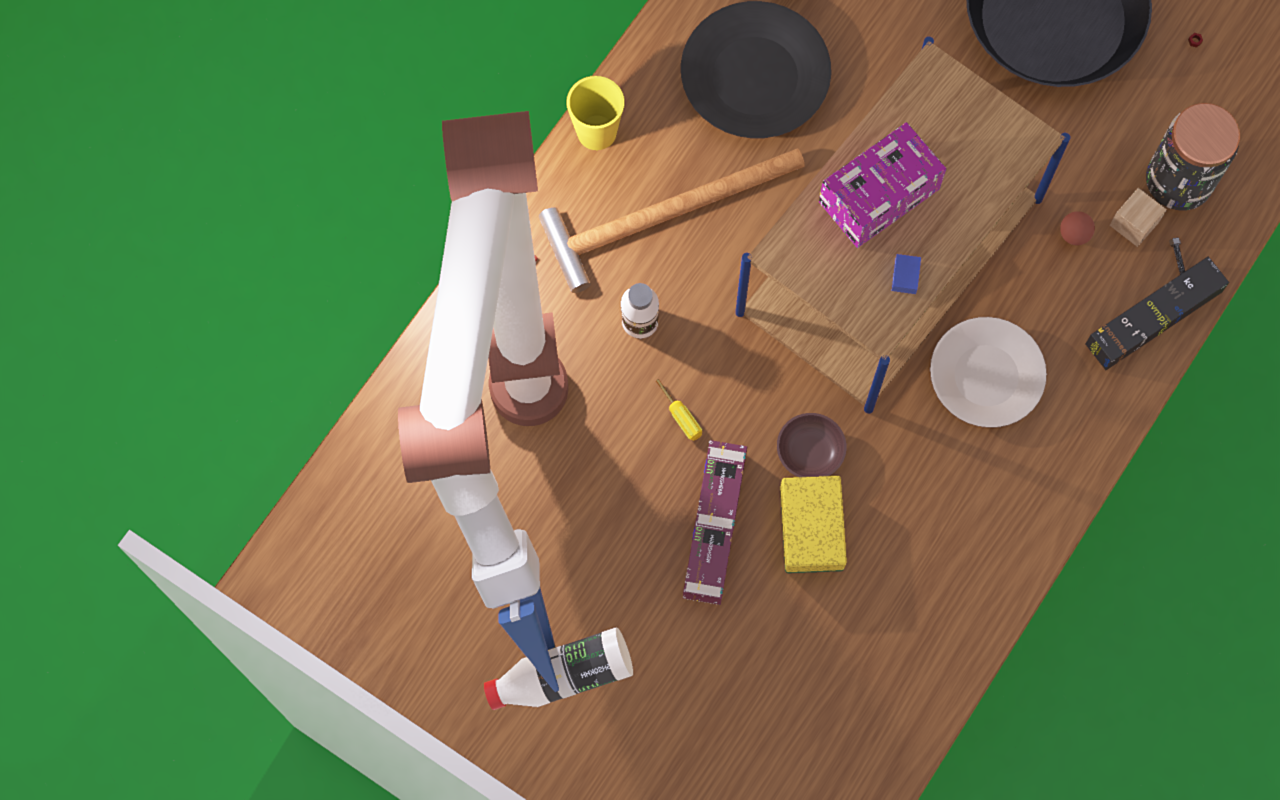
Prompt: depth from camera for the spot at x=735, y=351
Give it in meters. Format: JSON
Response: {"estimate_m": 2.78}

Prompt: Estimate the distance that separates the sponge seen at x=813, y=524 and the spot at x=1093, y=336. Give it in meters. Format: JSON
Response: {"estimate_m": 0.42}

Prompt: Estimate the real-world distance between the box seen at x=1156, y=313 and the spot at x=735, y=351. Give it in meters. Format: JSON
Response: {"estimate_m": 0.52}

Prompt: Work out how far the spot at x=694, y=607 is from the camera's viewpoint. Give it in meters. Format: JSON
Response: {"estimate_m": 2.69}

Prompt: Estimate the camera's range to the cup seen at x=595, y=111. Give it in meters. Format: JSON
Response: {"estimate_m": 2.86}

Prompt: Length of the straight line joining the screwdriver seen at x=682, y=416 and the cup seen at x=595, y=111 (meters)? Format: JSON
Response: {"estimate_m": 0.43}

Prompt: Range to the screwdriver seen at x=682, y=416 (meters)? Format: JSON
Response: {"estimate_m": 2.74}

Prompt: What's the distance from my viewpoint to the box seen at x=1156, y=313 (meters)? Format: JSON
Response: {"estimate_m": 2.75}

